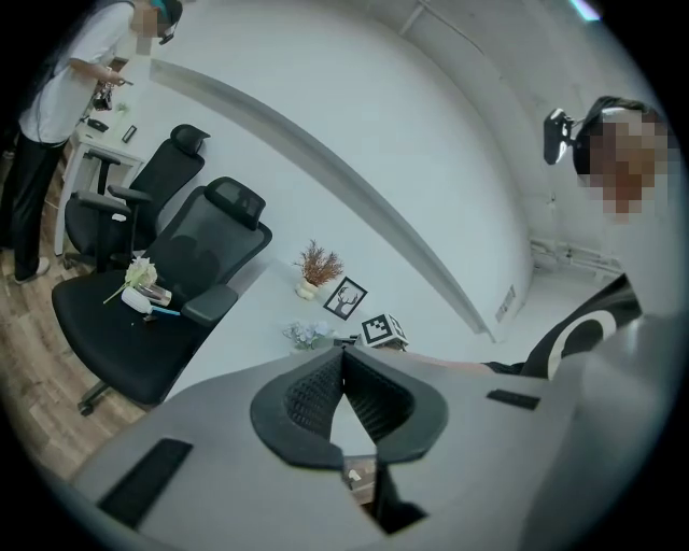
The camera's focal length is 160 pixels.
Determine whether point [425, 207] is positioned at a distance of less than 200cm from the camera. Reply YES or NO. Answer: YES
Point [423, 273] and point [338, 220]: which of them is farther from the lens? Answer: point [423, 273]
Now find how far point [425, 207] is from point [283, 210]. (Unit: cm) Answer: 96.7cm
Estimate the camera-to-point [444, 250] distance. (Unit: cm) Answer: 116.0cm
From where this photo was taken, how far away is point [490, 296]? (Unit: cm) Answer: 152.5cm
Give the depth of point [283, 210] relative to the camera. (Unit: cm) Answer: 96.2cm
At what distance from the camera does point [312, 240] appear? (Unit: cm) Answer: 105.6cm
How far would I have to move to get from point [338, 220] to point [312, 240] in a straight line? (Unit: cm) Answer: 22.3cm
